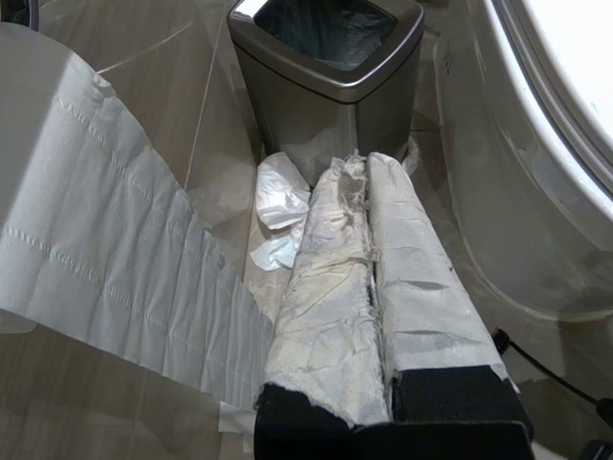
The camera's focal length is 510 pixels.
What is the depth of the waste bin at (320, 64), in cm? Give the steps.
Real span ≈ 25.5 cm
Edge pixels: (247, 87), (421, 34)
Span in the image = √((421 - 247)² + (87 - 34)²) = 182 px
Distance = focal length · real span / span in the image = 510 · 25.5 / 182 = 71.5 cm
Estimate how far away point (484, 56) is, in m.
0.492
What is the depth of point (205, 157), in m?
0.640
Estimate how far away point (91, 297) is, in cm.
21.7
